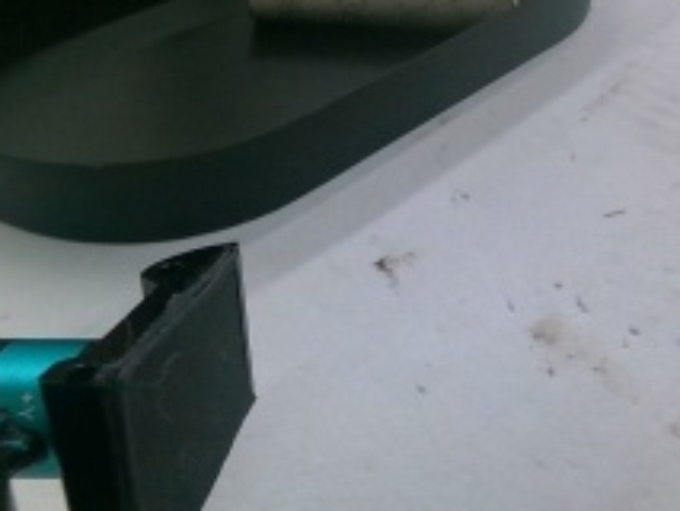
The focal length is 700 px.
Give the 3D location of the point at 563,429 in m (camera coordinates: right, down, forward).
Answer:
(0.056, 0.043, 0.166)

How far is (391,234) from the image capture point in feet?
0.704

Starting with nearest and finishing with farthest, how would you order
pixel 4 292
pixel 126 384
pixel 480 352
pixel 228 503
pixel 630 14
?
pixel 126 384
pixel 228 503
pixel 480 352
pixel 4 292
pixel 630 14

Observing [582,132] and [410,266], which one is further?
[582,132]

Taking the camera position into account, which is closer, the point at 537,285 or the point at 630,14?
the point at 537,285

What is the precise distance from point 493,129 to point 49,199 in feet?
0.482

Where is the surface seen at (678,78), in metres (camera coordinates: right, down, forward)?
(0.141, -0.074, 0.274)

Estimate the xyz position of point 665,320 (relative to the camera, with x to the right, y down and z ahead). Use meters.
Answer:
(0.094, 0.019, 0.188)

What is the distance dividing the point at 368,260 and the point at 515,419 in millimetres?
66

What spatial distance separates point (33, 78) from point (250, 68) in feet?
0.256

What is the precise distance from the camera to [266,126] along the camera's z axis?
0.827 feet

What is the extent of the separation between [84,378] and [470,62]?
21.0 centimetres

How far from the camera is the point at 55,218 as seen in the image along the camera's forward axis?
0.690 ft

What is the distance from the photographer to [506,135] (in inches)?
9.78

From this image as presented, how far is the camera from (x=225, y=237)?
8.53 inches

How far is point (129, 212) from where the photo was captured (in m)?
0.205

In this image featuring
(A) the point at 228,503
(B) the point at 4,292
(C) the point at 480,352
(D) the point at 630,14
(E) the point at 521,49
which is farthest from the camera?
(D) the point at 630,14

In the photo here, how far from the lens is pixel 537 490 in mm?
156

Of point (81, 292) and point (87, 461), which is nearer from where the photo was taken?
point (87, 461)

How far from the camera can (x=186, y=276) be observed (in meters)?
0.098

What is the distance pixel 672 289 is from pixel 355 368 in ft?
0.321

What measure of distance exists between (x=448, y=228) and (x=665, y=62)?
14.6 cm

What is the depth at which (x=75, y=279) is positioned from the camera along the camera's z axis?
20.6 centimetres
